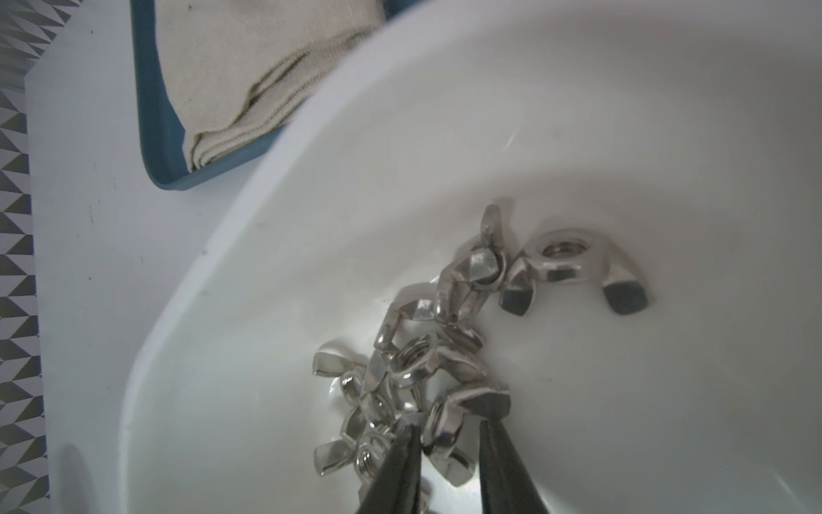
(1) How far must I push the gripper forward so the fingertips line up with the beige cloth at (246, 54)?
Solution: 7.6 cm from the fingertips.
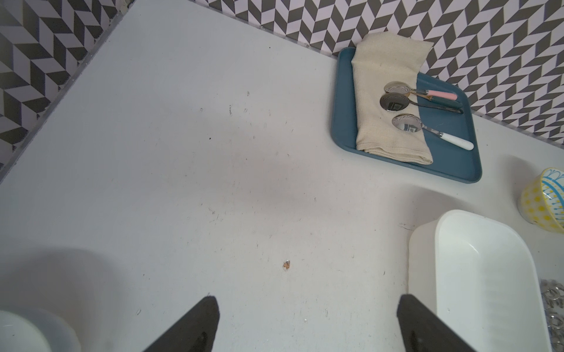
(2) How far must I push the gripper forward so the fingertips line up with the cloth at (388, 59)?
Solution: 38.9 cm from the fingertips.
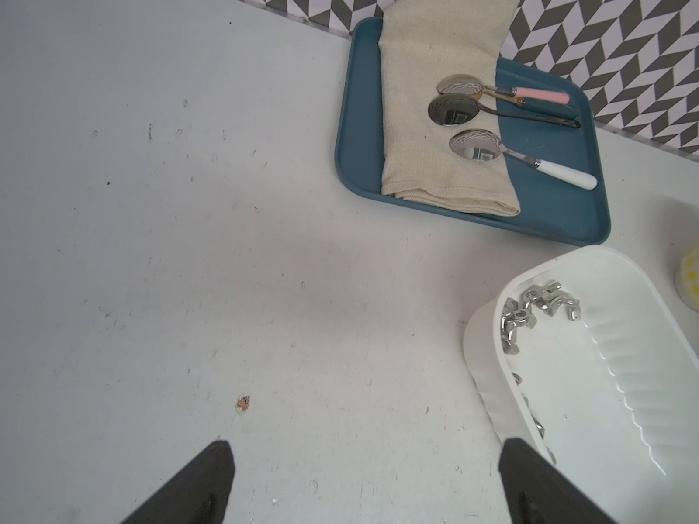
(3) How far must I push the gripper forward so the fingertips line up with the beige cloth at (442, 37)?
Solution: 34.7 cm from the fingertips.
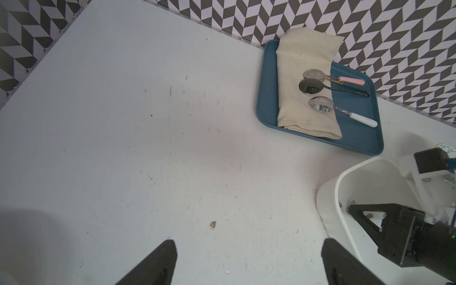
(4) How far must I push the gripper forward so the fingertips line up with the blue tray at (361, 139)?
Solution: 28.2 cm from the fingertips.
